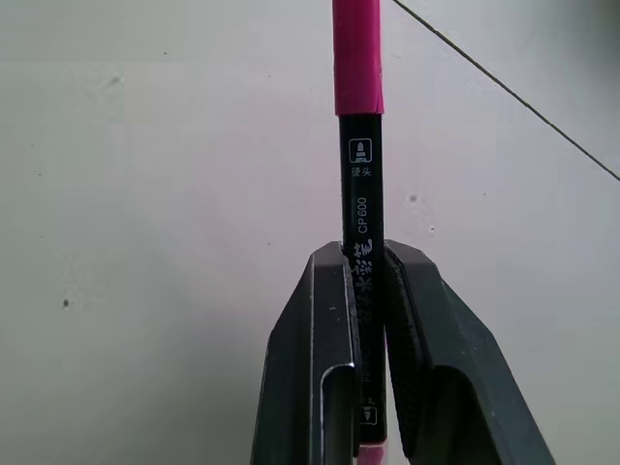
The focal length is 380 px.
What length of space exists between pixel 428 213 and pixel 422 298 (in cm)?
8.4

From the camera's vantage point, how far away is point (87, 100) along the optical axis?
15.3cm

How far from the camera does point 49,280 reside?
130 mm

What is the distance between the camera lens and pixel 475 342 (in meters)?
0.062

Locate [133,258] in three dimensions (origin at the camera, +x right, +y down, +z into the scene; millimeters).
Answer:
(-59, 9, 132)

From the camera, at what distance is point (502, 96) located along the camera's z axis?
19.1 cm

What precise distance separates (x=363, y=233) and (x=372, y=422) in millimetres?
43

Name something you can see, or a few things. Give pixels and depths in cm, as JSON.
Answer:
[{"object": "bright pink cap", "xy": [358, 49], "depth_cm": 8.0}, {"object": "marker", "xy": [362, 213], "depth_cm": 8.5}]

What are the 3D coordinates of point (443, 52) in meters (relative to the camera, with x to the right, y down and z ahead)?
(0.069, -0.089, 0.188)

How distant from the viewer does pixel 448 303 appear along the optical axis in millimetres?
67

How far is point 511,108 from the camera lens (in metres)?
0.191

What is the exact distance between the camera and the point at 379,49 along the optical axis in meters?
0.082

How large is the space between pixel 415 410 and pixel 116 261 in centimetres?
11.0

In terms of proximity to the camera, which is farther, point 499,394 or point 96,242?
point 96,242

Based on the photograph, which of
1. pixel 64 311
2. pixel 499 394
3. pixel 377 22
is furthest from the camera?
pixel 64 311

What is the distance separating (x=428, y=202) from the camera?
147 mm

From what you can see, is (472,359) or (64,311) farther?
(64,311)

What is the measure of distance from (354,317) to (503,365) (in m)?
0.025
